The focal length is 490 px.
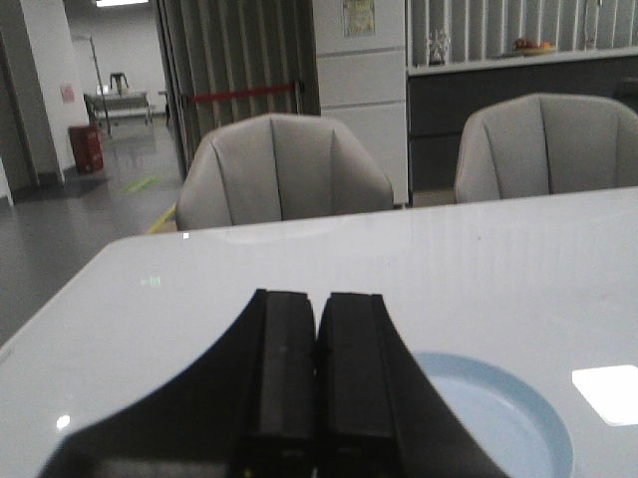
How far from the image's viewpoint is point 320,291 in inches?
24.70

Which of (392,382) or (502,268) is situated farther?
(502,268)

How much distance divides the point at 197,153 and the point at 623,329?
92.9 centimetres

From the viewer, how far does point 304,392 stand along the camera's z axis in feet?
0.269

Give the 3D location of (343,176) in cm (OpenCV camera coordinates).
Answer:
(5.6, -9.5, 115.2)

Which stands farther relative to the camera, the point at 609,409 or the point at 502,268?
the point at 502,268

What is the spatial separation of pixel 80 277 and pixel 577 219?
78.4 centimetres

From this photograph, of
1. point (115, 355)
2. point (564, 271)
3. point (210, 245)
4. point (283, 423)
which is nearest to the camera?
point (283, 423)

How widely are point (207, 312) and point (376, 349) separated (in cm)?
53.3

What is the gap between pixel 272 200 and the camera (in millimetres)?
1195

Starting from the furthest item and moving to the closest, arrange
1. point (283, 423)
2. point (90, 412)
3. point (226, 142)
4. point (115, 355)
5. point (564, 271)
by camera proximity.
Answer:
point (226, 142), point (564, 271), point (115, 355), point (90, 412), point (283, 423)

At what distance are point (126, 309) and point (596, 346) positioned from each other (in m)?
0.531

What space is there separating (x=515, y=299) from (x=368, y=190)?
23.02 inches

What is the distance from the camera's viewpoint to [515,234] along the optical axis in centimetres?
75.6

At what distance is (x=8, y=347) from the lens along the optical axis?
22.07 inches

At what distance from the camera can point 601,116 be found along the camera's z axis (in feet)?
3.522

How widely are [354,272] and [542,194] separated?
64.1cm

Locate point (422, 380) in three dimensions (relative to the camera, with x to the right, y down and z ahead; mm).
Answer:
(18, 29, 85)

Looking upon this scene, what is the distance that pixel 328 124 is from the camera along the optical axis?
1196mm

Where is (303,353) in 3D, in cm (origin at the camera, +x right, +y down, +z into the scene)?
(-0.3, 2.6, 9.3)

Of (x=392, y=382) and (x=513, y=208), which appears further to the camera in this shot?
(x=513, y=208)

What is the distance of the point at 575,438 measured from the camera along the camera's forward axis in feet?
1.176

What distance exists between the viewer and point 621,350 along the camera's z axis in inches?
17.81
